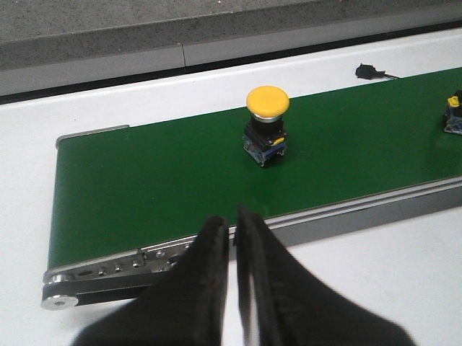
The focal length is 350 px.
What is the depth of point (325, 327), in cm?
5.9
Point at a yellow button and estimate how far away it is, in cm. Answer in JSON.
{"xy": [267, 101], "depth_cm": 30.5}
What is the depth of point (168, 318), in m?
0.06
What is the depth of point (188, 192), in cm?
34.4
